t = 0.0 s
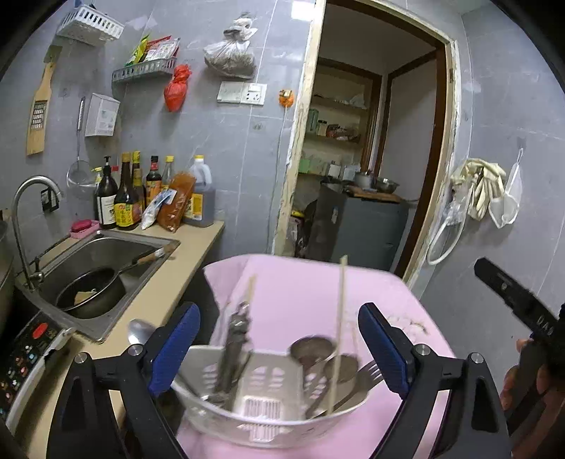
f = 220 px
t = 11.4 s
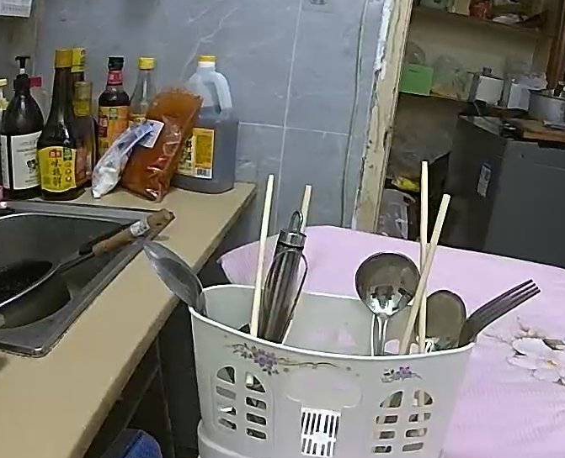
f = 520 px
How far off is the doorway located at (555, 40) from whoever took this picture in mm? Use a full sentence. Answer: Measured from the camera, the doorway located at (555, 40) is 1948 millimeters away.
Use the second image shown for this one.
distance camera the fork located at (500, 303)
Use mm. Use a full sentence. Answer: The z-distance from the camera to the fork located at (500, 303) is 309 millimeters.
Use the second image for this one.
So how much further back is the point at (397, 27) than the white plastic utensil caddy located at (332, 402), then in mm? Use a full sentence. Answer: Seen from the camera, the point at (397, 27) lies further off than the white plastic utensil caddy located at (332, 402) by about 620 millimeters.
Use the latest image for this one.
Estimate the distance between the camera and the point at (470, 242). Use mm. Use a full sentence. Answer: Seen from the camera, the point at (470, 242) lies at a depth of 1520 millimeters.
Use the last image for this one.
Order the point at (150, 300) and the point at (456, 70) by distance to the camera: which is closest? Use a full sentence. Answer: Checking the point at (150, 300) against the point at (456, 70), the one with less depth is the point at (150, 300).
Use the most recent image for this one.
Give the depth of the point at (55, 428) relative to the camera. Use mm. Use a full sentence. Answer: The range from the camera to the point at (55, 428) is 367 millimeters.
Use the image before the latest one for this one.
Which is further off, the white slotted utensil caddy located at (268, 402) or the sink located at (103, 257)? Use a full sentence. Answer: Measured from the camera, the farther of the white slotted utensil caddy located at (268, 402) and the sink located at (103, 257) is the sink.
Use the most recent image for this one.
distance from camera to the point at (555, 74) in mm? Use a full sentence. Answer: From where the picture was taken, the point at (555, 74) is about 1952 millimeters away.
